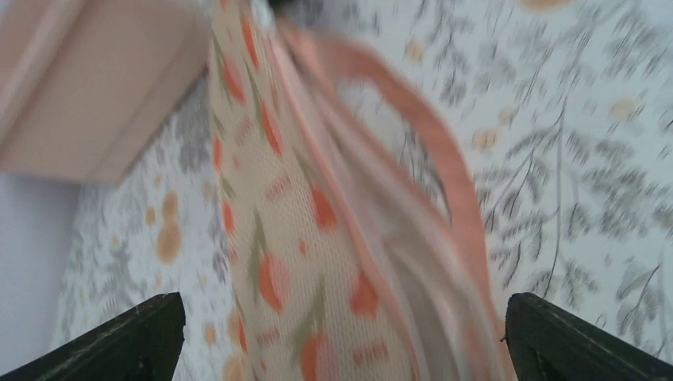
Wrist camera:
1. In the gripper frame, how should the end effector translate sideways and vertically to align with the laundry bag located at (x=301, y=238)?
0.020 meters to the left / 0.021 meters down
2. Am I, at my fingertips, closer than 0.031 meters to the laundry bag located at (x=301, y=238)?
No
